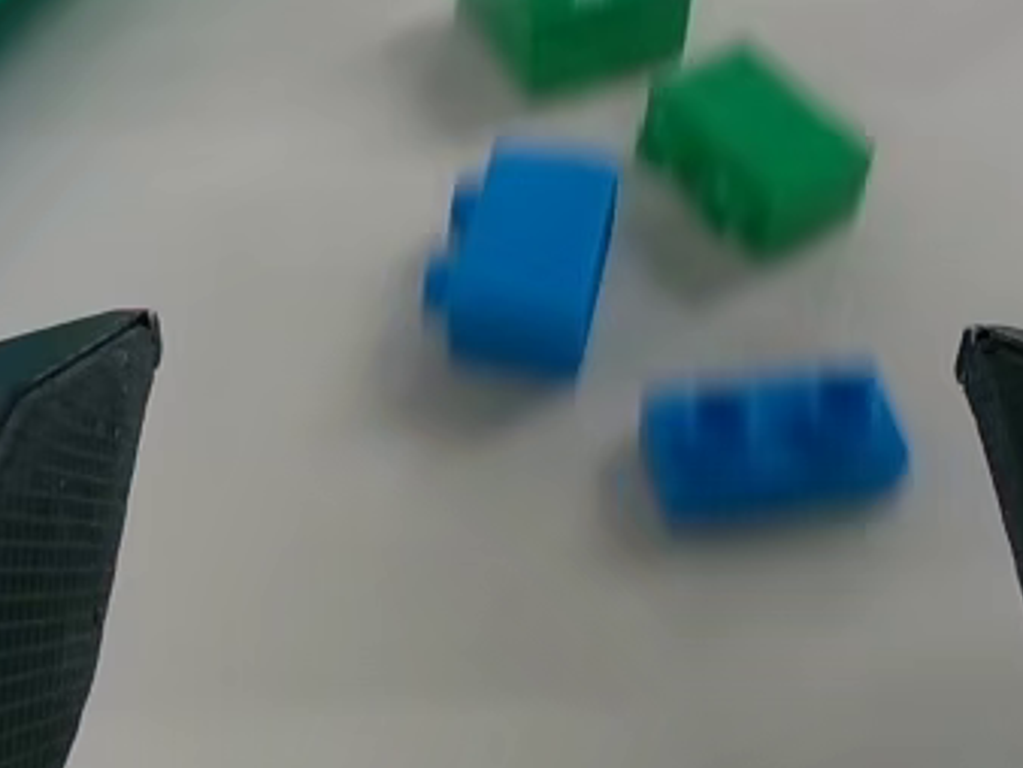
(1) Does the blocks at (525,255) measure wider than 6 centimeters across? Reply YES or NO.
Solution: NO
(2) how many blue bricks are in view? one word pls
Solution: Two
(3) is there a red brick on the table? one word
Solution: No
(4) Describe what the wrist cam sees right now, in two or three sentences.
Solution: Toy building bricks, some blue and some green, are scattered on a plain, light-coloured surface. Dark gripper fingers show at the left and right edges, with nothing held between them. The image is a bit blurry, and a dark green area shows in the top left corner.
